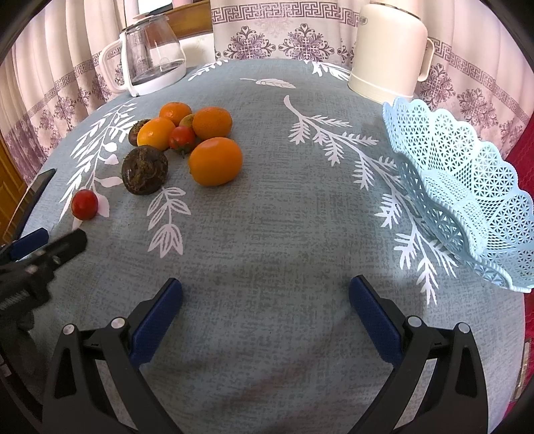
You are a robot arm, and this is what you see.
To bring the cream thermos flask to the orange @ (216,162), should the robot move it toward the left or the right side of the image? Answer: Left.
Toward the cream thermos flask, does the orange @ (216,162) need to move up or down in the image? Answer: Up.
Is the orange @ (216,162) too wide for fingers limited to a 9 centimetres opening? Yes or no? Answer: No.
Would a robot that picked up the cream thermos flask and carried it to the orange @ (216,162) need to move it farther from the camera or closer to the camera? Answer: Closer.
